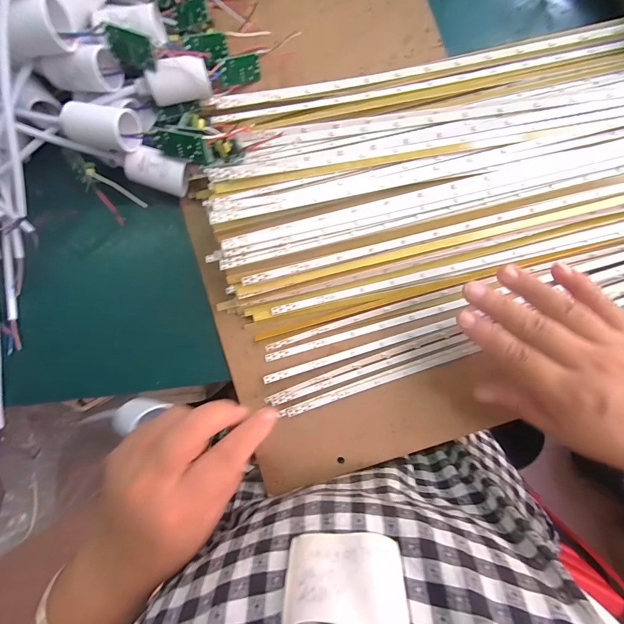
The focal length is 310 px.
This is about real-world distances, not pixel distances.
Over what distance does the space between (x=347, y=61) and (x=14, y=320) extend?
377 millimetres

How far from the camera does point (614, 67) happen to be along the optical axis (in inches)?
9.18

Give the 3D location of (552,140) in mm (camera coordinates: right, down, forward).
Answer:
(176, -126, 224)

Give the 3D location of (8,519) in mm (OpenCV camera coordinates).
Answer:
(-371, 254, 375)

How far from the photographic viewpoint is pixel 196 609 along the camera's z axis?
0.15 meters

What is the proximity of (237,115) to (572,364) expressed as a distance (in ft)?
0.97

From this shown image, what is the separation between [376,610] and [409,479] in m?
0.11

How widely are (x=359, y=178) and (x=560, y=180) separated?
15.0 cm

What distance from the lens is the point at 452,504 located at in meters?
0.21

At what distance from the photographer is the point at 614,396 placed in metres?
0.18

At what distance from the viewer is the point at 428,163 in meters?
0.23

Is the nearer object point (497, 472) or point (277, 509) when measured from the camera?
point (277, 509)

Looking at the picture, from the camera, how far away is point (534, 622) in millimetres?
135

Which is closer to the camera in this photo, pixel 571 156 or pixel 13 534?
pixel 571 156

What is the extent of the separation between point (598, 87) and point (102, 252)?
466 mm

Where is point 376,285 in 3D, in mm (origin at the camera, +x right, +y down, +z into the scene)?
(54, -22, 255)

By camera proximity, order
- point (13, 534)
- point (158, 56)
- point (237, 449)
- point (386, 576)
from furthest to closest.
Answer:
1. point (13, 534)
2. point (158, 56)
3. point (237, 449)
4. point (386, 576)

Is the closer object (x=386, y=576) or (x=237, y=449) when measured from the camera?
(x=386, y=576)

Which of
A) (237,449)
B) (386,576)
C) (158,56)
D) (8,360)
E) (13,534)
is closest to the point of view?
(386,576)

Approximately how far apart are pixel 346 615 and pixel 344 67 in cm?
37.9

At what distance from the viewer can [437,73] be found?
0.821 feet

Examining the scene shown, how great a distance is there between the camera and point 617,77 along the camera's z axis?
0.752 feet

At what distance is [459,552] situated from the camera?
0.16m
